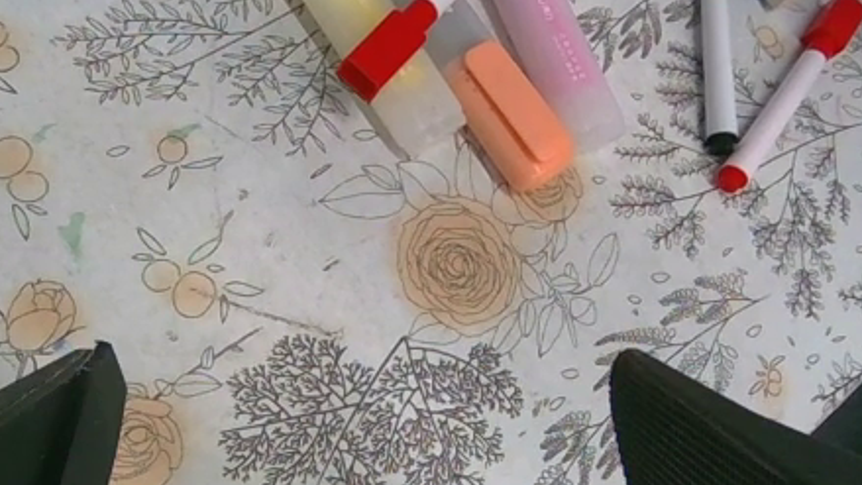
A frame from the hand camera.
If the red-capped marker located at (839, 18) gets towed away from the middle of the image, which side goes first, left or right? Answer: right
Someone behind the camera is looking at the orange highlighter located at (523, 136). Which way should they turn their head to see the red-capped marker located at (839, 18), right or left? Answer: right
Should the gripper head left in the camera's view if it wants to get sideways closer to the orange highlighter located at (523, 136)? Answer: no
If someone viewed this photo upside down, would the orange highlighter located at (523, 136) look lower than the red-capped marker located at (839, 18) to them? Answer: no
